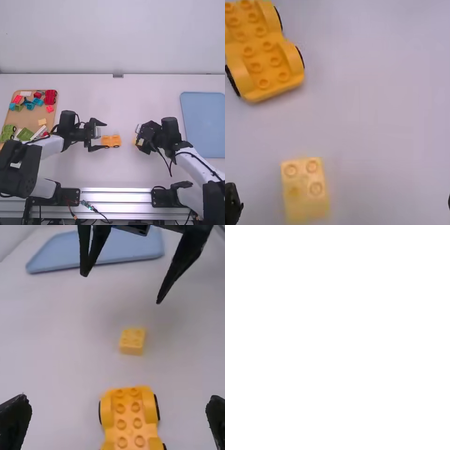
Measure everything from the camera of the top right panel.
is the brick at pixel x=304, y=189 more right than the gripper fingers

No.

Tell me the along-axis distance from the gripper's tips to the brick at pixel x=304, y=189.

0.046m.

